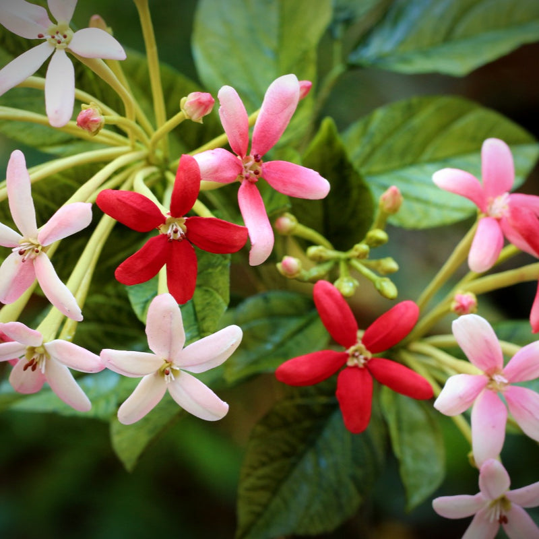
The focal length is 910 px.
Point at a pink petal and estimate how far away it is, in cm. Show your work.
Location: (255, 223)
Edges: (246, 181), (263, 261)
Size in pixels = √((263 - 246)² + (261 - 181)²) = 82 px
Physical size ≈ 1.6 cm
Depth = focal length · physical size / size in pixels = 910 · 1.6 / 82 = 17.8 cm
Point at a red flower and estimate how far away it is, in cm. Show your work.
Location: (357, 356)
Edges: (315, 304), (431, 397)
Size in pixels = √((431 - 315)² + (397 - 304)²) = 149 px
Physical size ≈ 3.1 cm
Depth = focal length · physical size / size in pixels = 910 · 3.1 / 149 = 18.9 cm
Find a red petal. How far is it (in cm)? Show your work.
Location: (310, 367)
Edges: (275, 376), (347, 357)
Size in pixels = √((347 - 275)² + (376 - 357)²) = 74 px
Physical size ≈ 1.5 cm
Depth = focal length · physical size / size in pixels = 910 · 1.5 / 74 = 18.4 cm
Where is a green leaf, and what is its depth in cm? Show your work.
Location: (414, 444)
Edges: (402, 395), (428, 495)
Size in pixels = √((428 - 402)² + (495 - 395)²) = 103 px
Physical size ≈ 2.7 cm
Depth = focal length · physical size / size in pixels = 910 · 2.7 / 103 = 23.9 cm
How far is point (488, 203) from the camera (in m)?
0.20
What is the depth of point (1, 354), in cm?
17.5
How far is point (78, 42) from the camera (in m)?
0.18
